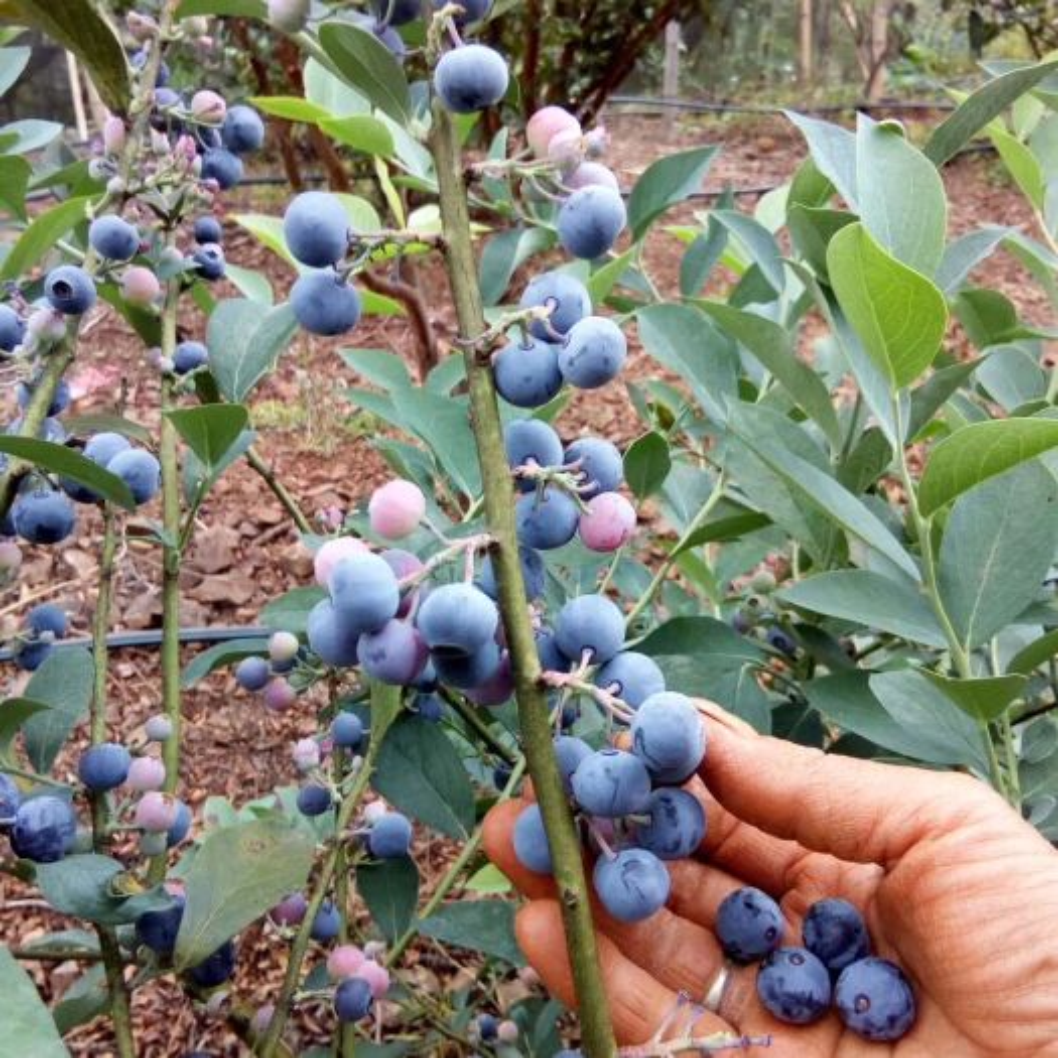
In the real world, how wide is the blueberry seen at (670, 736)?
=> 18mm.
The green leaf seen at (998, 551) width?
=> 25mm.
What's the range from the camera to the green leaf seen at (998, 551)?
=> 423mm.
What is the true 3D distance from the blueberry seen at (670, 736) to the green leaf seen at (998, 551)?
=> 109mm.
